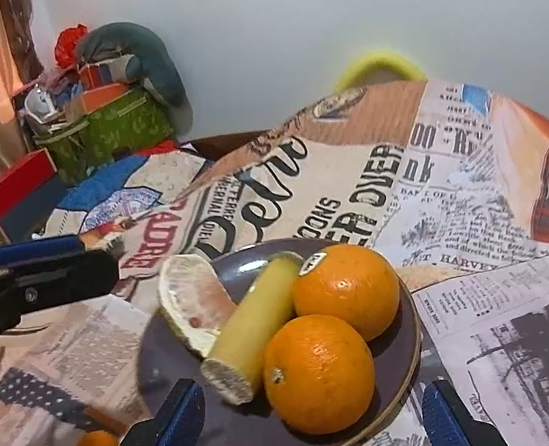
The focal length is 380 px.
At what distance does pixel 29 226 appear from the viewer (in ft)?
3.219

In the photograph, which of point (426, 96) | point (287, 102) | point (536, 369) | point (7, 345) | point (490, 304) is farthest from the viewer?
point (287, 102)

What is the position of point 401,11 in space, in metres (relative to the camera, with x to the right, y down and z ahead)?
(0.420, -0.780, 1.162)

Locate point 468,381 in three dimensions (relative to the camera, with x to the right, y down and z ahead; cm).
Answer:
(11.5, 9.0, 19.0)

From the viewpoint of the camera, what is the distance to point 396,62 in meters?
1.260

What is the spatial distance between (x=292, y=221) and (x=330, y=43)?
1.187 meters

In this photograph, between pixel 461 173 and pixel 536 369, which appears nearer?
pixel 536 369

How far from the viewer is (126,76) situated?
1.507 meters

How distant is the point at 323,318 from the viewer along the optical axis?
0.187 m

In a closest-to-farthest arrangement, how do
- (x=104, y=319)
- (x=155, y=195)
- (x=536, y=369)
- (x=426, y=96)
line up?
(x=536, y=369) → (x=104, y=319) → (x=426, y=96) → (x=155, y=195)

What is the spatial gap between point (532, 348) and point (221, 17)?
1595 mm

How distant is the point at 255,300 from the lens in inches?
9.38

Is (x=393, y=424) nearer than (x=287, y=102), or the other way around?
(x=393, y=424)

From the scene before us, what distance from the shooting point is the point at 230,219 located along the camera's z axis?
425 millimetres

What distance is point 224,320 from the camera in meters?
0.257

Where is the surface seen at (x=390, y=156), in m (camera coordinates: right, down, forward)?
(0.140, -0.085, 0.451)

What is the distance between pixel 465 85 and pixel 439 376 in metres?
0.555

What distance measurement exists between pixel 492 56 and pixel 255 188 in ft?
3.834

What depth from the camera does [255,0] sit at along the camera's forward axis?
1.334 metres

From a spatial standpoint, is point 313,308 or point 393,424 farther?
point 313,308

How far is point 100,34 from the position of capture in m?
1.458

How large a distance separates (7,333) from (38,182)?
0.794 m

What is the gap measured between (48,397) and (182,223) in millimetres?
235
